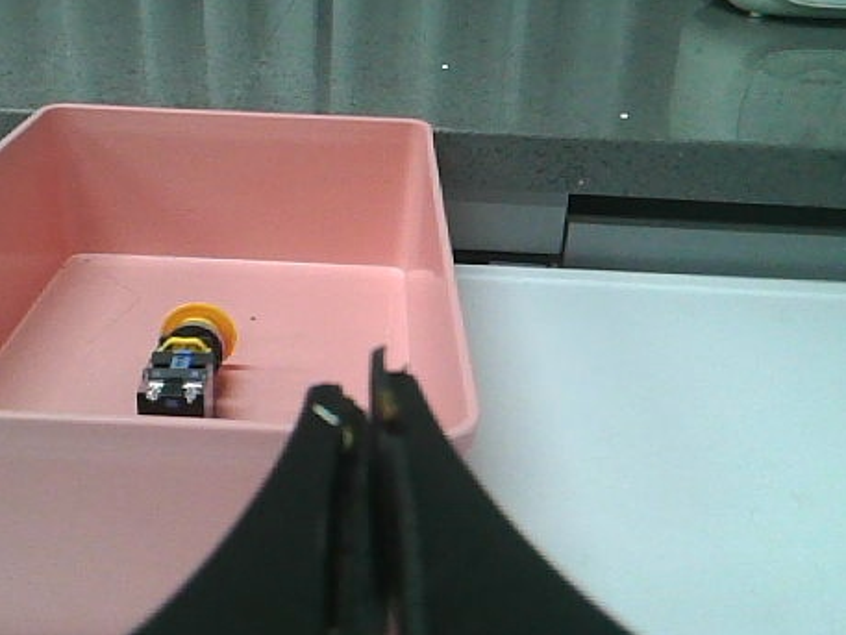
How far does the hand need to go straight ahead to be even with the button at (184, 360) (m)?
0.269 metres along the approach axis.
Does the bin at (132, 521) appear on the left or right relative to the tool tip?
It's left for the bin at (132, 521).
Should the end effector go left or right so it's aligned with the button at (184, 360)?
Left.
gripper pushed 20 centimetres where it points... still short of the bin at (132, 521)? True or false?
false
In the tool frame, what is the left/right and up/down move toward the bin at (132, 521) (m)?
Go 0.073 metres left and 0.129 metres down.
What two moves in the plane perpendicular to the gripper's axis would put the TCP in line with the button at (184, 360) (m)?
Move 0.080 metres left and 0.145 metres down.
